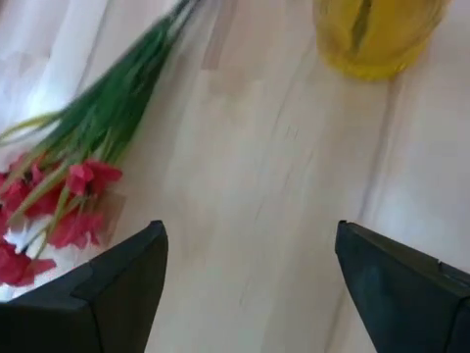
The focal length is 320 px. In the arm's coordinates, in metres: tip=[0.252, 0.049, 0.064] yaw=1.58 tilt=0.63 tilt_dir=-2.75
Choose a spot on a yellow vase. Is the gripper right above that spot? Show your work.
Yellow vase: pixel (377, 35)
Spot straight below the gripper: (278, 241)
Offset right in the picture ~ 0.056 m
Offset up in the picture ~ 0.095 m
Picture right, in the arm's axes = (cos(yaw), sin(yaw)) = (cos(1.58), sin(1.58)) = (-0.009, 1.000)
Picture up, in the arm's axes = (-sin(yaw), cos(yaw)) = (-1.000, -0.009)
Move = offset right * picture right + offset up * picture up = 0.056 * (-0.009, 1.000) + 0.095 * (-1.000, -0.009) = (-0.096, 0.055) m
New position = tip + move = (0.252, 0.049) + (-0.096, 0.055) = (0.156, 0.104) m
Distance to move = sqrt((-0.096)**2 + 0.055**2) = 0.111 m
Lined up (within 0.02 m)? 0.111 >= 0.02, so no
